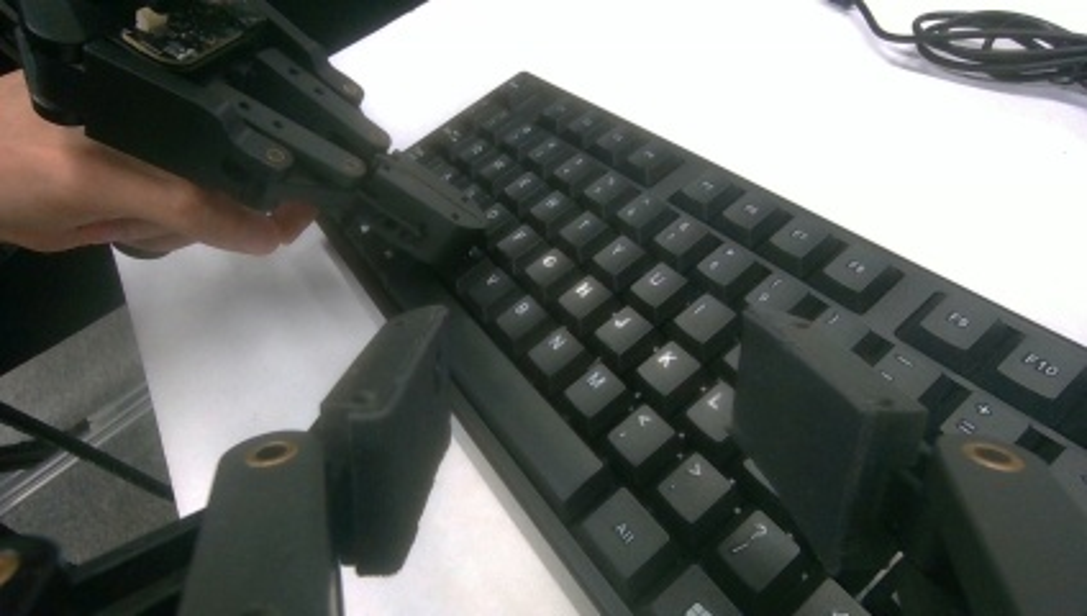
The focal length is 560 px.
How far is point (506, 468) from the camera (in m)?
0.156
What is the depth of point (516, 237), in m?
0.204
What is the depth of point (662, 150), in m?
0.211
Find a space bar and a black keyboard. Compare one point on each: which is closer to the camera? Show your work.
Space bar: pixel (557, 458), depth ≈ 15.0 cm
Black keyboard: pixel (639, 247), depth ≈ 18.5 cm
Compare the depths: 15.0 < 18.5
Closer: space bar
